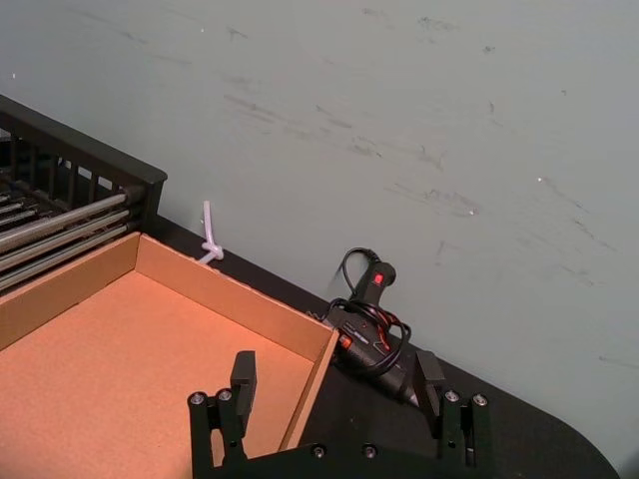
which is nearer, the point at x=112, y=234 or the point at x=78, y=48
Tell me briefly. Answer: The point at x=112, y=234 is nearer the lens.
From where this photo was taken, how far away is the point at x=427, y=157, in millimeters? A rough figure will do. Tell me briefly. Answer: Approximately 367 mm.
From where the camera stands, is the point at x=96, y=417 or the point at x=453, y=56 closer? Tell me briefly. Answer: The point at x=96, y=417, I think.
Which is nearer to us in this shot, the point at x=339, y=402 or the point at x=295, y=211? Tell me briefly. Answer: The point at x=339, y=402 is the nearer one.
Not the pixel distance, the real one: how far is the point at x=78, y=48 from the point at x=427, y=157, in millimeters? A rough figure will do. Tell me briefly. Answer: It's about 395 mm.
